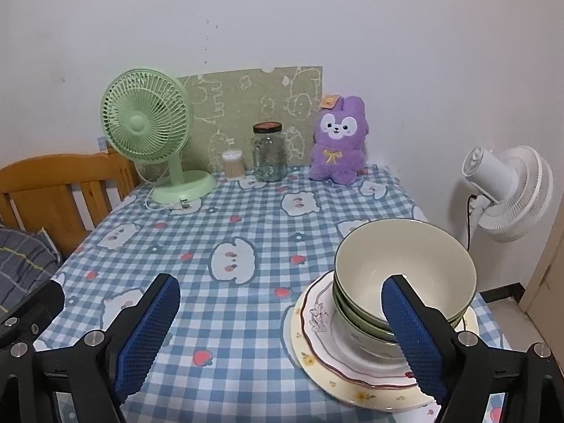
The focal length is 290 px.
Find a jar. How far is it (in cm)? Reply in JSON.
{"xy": [270, 161], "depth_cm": 70.8}
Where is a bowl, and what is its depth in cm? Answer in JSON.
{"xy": [380, 249], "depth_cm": 26.9}
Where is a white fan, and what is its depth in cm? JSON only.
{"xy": [514, 184], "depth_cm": 59.4}
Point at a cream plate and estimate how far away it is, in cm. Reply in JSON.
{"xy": [354, 377], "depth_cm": 21.1}
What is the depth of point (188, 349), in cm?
30.3
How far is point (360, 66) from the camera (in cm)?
68.7
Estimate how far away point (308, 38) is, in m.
0.658
